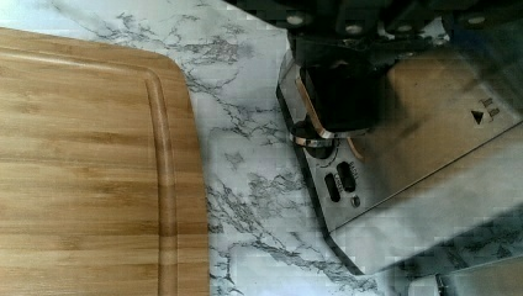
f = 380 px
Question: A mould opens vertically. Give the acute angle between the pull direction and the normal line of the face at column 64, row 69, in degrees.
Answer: 2 degrees

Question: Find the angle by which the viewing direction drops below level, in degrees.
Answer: 56 degrees

